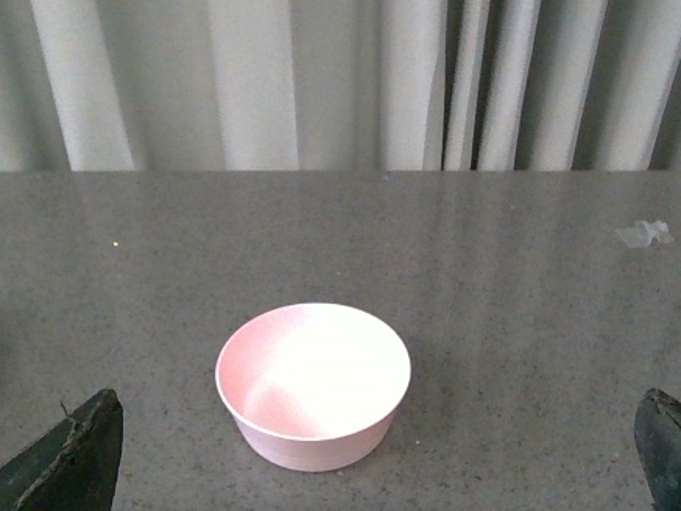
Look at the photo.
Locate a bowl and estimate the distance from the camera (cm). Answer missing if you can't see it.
(314,385), 42.9 centimeters

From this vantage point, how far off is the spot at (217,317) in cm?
49.4

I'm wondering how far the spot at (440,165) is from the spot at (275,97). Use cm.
20.7

